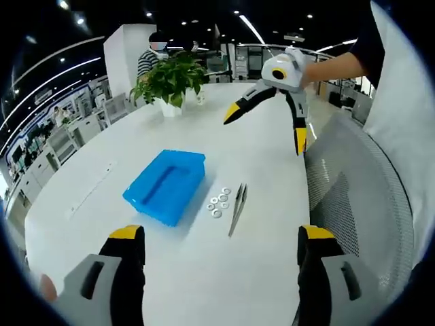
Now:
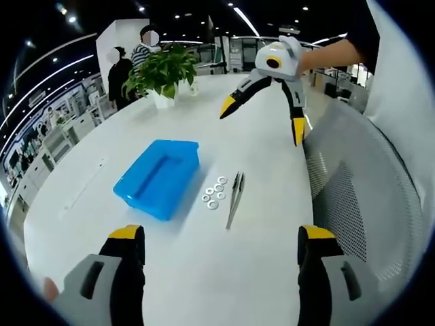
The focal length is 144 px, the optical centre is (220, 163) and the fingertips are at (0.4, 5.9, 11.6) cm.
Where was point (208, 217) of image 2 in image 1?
[212, 225]
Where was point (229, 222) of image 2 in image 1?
[231, 230]
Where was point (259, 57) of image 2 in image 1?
[265, 68]
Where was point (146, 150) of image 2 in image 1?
[154, 159]
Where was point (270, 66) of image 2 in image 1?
[276, 77]
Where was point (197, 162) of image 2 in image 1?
[203, 173]
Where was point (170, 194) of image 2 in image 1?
[177, 202]
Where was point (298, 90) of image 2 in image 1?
[302, 101]
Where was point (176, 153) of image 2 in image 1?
[183, 163]
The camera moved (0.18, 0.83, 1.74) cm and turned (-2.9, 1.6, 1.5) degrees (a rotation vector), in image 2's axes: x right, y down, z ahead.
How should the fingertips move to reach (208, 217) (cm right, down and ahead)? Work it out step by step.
In image 1: (212, 225)
Lens distortion: small
With the camera's turn undone = (212, 225) rotated by (2.9, -1.6, -1.5) degrees = (210, 217)
Disparity in x = 210 − 208 = 2 px, too small to triangulate
Depth by eye ≈ 22.3 cm
Right of the camera ≈ -2.0 cm
Down from the camera ≈ 8.9 cm
Offset = (right, down, depth) − fingertips = (-2.0, 8.9, 22.3) − (0.4, 5.9, 11.6) = (-2.4, 3.0, 10.7) cm
Between the fingers? no
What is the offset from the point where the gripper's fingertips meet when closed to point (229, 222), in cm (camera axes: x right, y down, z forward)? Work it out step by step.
In image 1: (231, 230)
Lens distortion: small
With the camera's turn undone = (231, 230) rotated by (2.9, -1.6, -1.5) degrees = (228, 221)
Disparity in x = 228 − 229 = -1 px, too small to triangulate
Depth by eye ≈ 21.4 cm
Right of the camera ≈ 1.5 cm
Down from the camera ≈ 9.4 cm
Offset = (right, down, depth) − fingertips = (1.5, 9.4, 21.4) − (0.4, 5.9, 11.6) = (1.1, 3.5, 9.8) cm
Between the fingers? no
